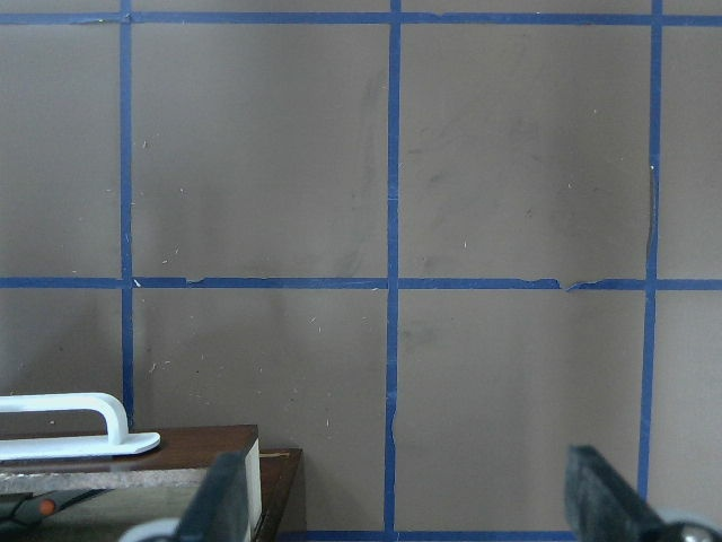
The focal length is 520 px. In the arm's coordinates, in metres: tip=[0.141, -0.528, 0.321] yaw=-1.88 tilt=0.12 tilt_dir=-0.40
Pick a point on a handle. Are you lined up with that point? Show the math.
Handle: at (104, 403)
Spot straight below the gripper: (376, 340)
Error right in the image ≈ -0.191 m
Error up in the image ≈ -0.025 m
Image right, in the arm's axes = (cos(yaw), sin(yaw)) = (cos(-1.88), sin(-1.88)) = (-0.304, -0.953)
Image up, in the arm's axes = (-sin(yaw), cos(yaw)) = (0.953, -0.304)
Move = error right · image right + error up · image up = -0.191 · (-0.304, -0.953) + (-0.025) · (0.953, -0.304) = (0.034, 0.190) m
Goal = tip + move = (0.141, -0.528) + (0.034, 0.190) = (0.175, -0.338) m
Length of the move = √(0.034² + 0.190²) = 0.193 m
Lined up (within 0.02 m)? 0.193 ≥ 0.02, so no
